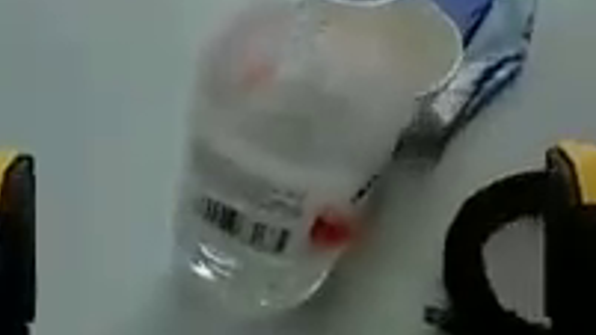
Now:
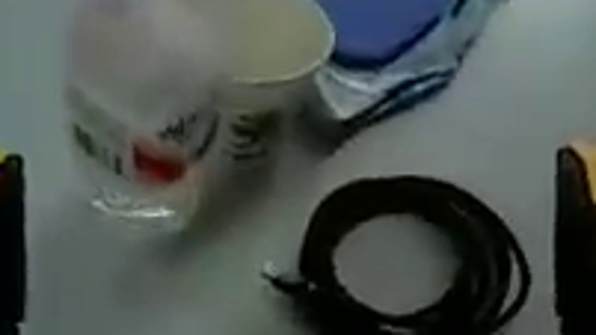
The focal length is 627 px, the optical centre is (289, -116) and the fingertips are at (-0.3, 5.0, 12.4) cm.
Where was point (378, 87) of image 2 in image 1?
[466, 80]
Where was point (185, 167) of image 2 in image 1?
[354, 220]
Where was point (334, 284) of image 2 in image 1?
[490, 300]
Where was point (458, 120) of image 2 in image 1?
[545, 103]
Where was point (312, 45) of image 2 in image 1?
[451, 48]
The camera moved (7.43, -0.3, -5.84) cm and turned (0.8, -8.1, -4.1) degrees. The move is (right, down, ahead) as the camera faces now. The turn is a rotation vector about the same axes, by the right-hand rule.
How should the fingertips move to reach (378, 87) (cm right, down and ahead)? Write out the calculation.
Same point in image 1: (466, 80)
Lens distortion: significant, but it mostly cancels in the depth
Corrected for the turn = (466, 80) rotated by (-0.8, 8.1, 4.1) degrees = (551, 116)
Parallax in x = 551 − 378 = 173 px
Pixels from centre = 551 − 289 = 262 px
Depth = (focal length × move right − pixels from centre × move ahead) / parallax = (627 × 7.43 − 262 × (-5.84)) / 173 = (4658.61 − (-1530.08)) / 173 = 6188.69 / 173 = 35.8 cm
Right of the camera ≈ 5.3 cm
Down from the camera ≈ 12.1 cm
From the fingertips = (right, down, depth) − fingertips = (5.3, 12.1, 35.8) − (-0.3, 5.0, 12.4) = (5.6, 7.1, 23.4) cm
If I closed now, would that point be between the fingertips? no
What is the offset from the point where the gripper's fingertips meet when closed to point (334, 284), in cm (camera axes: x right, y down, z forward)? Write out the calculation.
Same point in image 1: (490, 300)
Lens distortion: too large to triangulate
Depth ≈ 23.1 cm
Right of the camera ≈ 2.0 cm
Down from the camera ≈ 17.3 cm
From the fingertips = (right, down, depth) − fingertips = (2.0, 17.3, 23.1) − (-0.3, 5.0, 12.4) = (2.3, 12.3, 10.7) cm
If I closed now, would that point be between the fingertips? no
